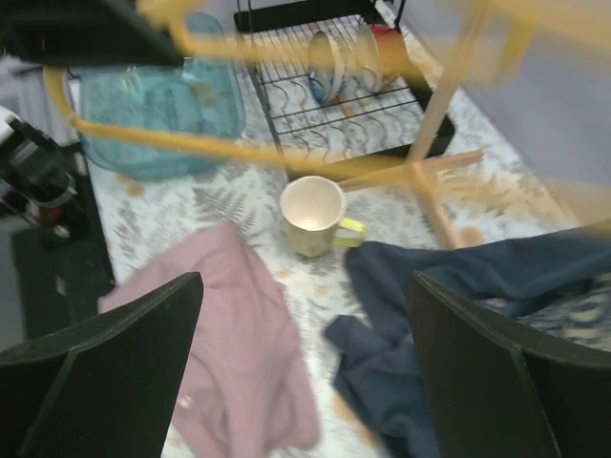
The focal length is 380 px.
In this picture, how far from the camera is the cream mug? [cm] About 50.1 centimeters.
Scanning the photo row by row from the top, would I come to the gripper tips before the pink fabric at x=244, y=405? Yes.
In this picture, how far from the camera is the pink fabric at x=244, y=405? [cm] About 44.1 centimeters.
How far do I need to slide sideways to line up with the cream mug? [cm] Right 0.9 centimeters.
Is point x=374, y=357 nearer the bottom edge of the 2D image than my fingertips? Yes.
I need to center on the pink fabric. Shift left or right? Left.
